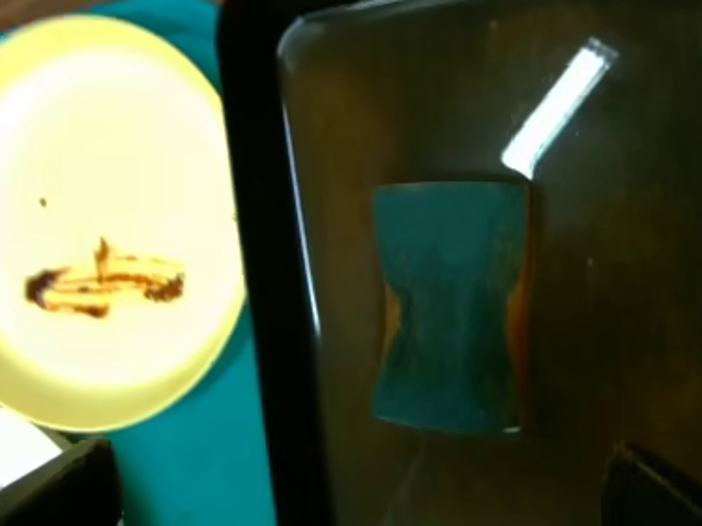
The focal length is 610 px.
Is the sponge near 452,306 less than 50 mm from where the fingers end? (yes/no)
no
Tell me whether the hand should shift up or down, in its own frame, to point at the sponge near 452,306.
down
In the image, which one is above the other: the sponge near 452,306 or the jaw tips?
the sponge near 452,306
